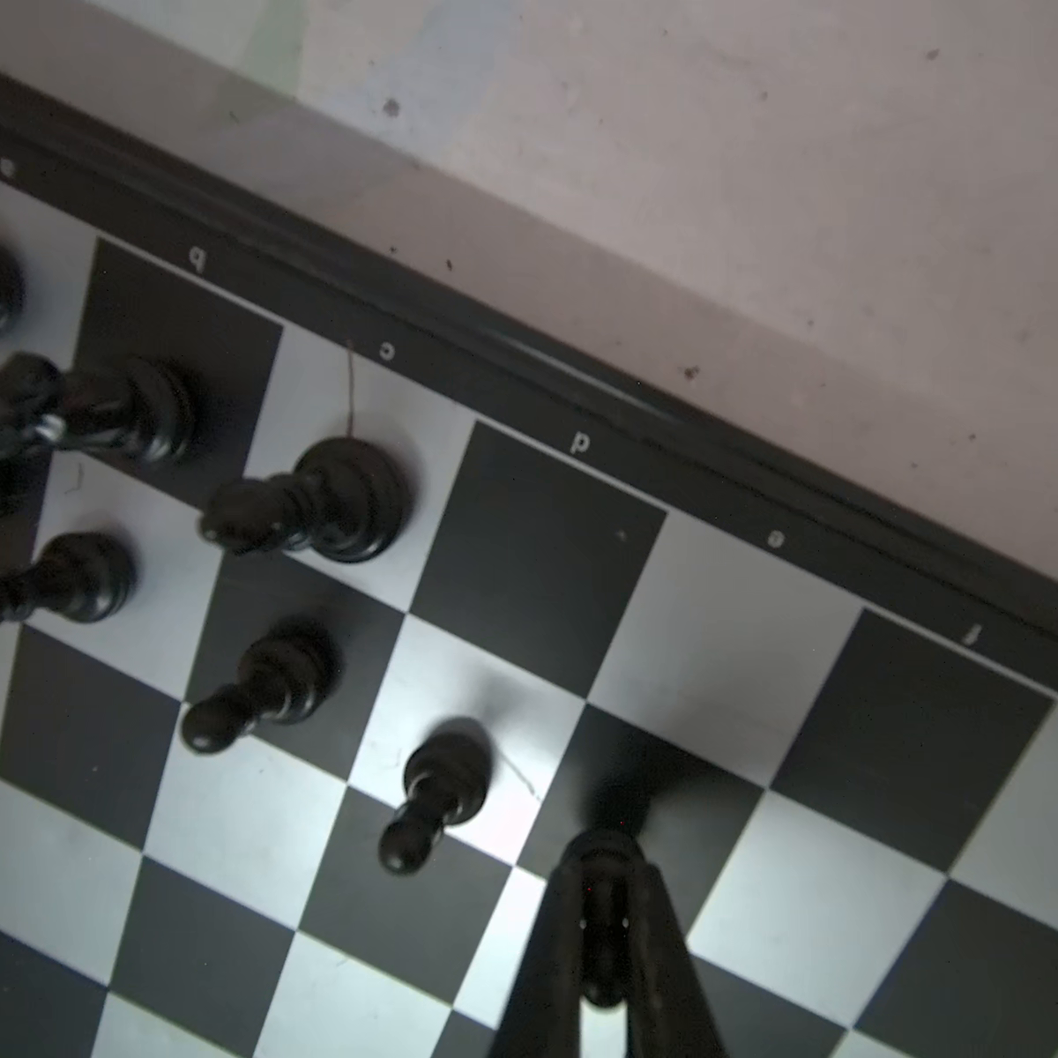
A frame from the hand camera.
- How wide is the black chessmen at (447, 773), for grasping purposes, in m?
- 0.013 m
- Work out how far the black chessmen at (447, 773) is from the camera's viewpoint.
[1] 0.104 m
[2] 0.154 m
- 1
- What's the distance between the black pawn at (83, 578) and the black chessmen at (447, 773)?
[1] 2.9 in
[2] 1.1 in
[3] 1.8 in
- 1
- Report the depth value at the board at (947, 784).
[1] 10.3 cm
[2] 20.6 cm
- 1
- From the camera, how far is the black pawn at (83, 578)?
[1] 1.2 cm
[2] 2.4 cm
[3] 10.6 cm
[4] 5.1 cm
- 3
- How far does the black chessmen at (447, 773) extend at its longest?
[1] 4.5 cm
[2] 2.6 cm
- 2
